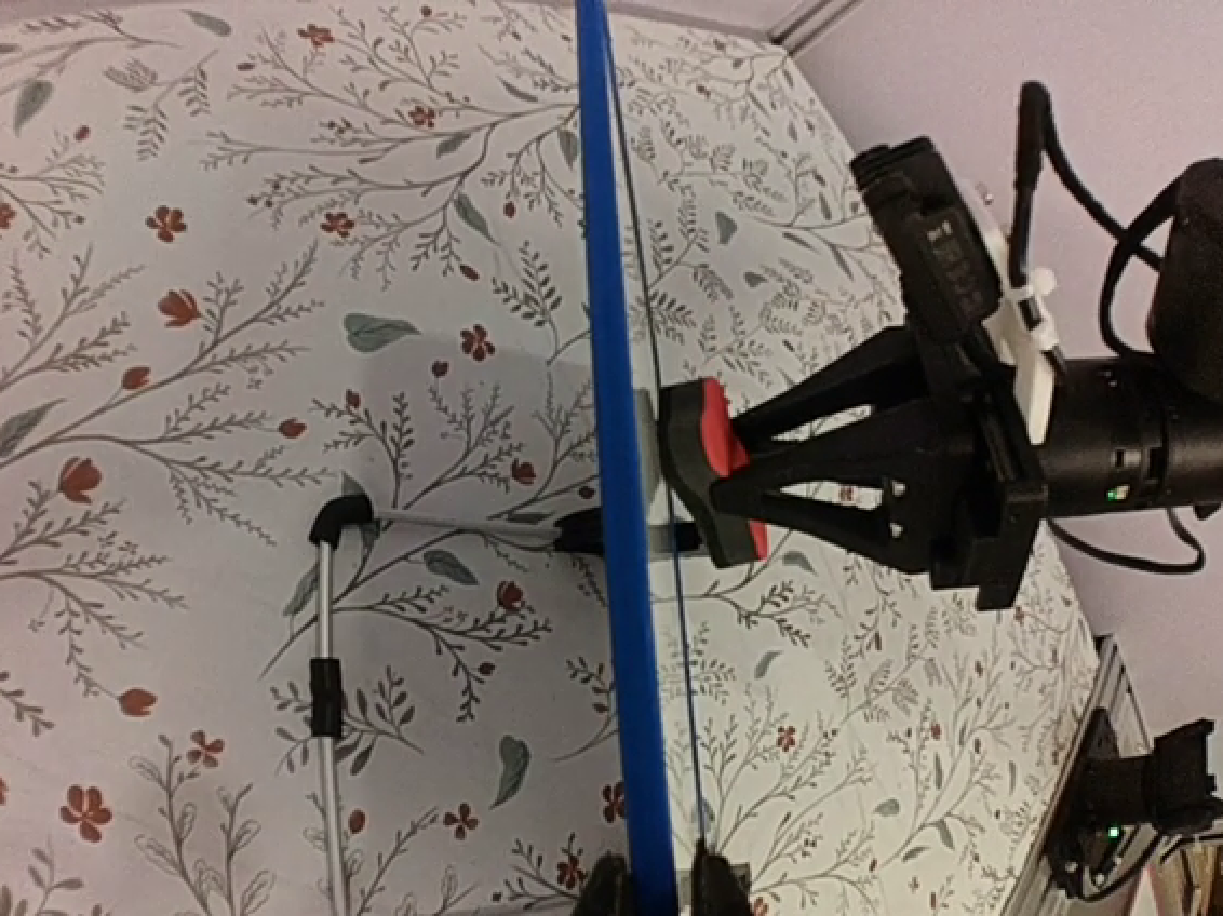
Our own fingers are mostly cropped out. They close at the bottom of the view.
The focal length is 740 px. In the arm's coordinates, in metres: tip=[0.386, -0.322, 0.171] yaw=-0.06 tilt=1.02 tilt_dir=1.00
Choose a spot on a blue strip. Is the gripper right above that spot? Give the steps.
Blue strip: pixel (616, 420)
Going straight down, the gripper lands at: (347, 818)
Offset right in the image ~ -0.016 m (measured parallel to the ground, though from here the point appears right of the landing spot)
Offset up in the image ~ 0.062 m
Image right, in the arm's axes = (cos(yaw), sin(yaw)) = (cos(-0.06), sin(-0.06)) = (0.998, -0.060)
Image up, in the arm's axes = (-sin(yaw), cos(yaw)) = (0.060, 0.998)
Move = offset right * image right + offset up * image up = -0.016 * (0.998, -0.060) + 0.062 * (0.060, 0.998) = (-0.012, 0.063) m
Goal = tip + move = (0.386, -0.322) + (-0.012, 0.063) = (0.374, -0.259) m
Length of the move = sqrt((-0.012)**2 + 0.063**2) = 0.064 m
Lined up (within 0.02 m)? 0.064 >= 0.02, so no
